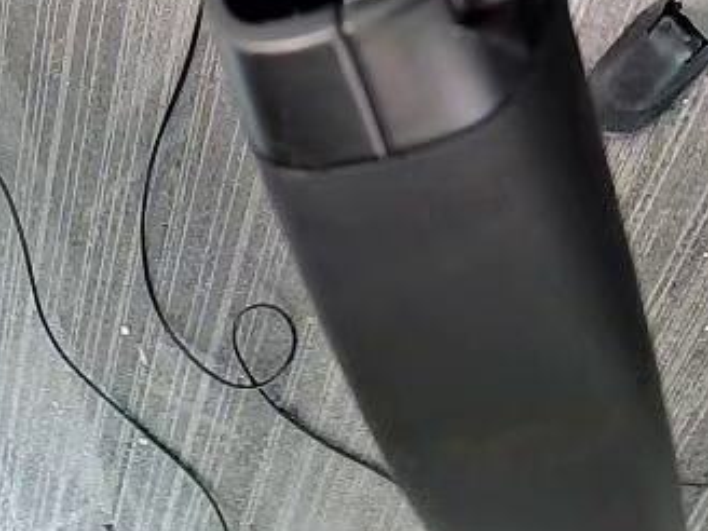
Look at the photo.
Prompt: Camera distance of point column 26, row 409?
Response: 976 mm

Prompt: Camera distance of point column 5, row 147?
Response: 820 mm

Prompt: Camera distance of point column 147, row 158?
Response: 759 mm

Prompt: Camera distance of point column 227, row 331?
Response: 808 mm

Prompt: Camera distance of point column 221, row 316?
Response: 803 mm

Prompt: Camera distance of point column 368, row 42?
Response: 44 mm

